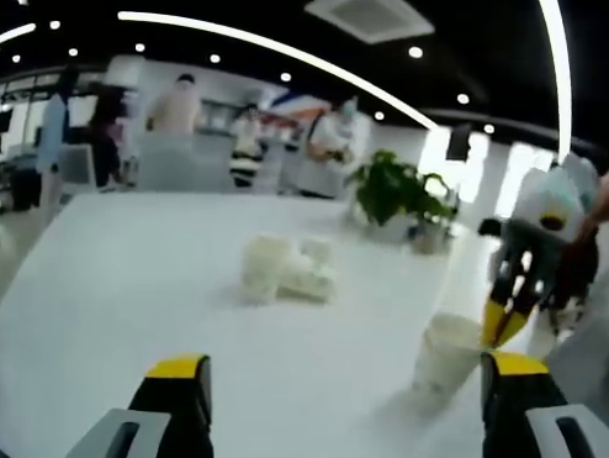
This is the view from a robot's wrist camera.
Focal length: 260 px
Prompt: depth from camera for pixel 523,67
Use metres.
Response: About 1.866 metres from the camera.

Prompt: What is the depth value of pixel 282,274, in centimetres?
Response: Around 40.2 centimetres.

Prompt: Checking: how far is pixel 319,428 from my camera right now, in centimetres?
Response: The camera is 19.2 centimetres from pixel 319,428.

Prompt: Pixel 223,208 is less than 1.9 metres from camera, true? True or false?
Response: true

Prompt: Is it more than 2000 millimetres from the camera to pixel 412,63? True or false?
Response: true

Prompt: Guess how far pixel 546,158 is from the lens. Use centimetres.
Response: 327.4 centimetres or so.

